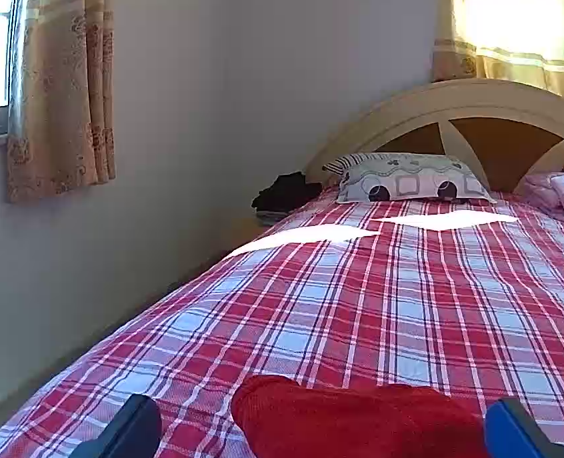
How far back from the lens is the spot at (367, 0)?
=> Roughly 183 cm.
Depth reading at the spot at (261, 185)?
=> The depth is 224 cm.
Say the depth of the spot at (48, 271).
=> Its depth is about 123 cm.
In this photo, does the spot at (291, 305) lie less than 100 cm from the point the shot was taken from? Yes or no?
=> yes
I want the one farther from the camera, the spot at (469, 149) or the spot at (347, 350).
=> Farther: the spot at (469, 149)
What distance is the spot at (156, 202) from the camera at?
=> Depth: 177 cm.
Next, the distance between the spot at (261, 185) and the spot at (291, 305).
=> They're about 164 cm apart.
